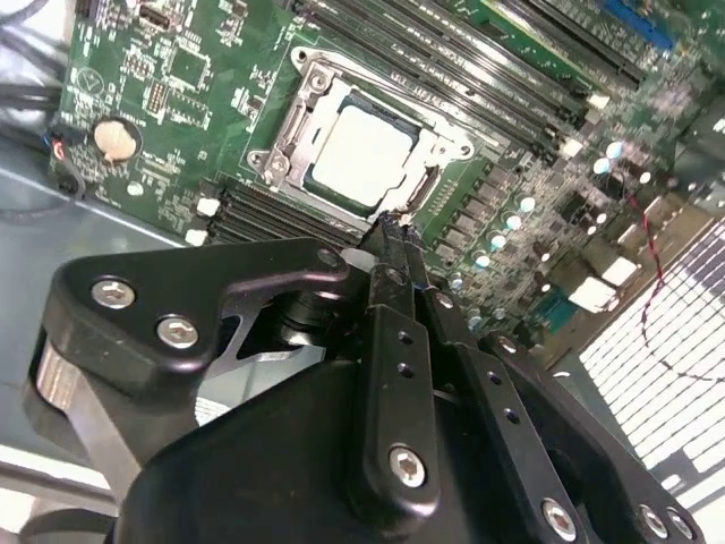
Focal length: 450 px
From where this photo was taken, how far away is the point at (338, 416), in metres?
The camera is 0.074 m from the point at (338, 416).

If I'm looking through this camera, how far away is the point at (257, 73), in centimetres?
About 21.3 cm from the camera.

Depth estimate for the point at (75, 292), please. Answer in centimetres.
The camera is 6.6 cm from the point at (75, 292).

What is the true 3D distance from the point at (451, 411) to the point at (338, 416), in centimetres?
Estimated: 2.5 cm.

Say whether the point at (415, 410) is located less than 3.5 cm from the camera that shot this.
nope

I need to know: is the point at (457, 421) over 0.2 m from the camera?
nope

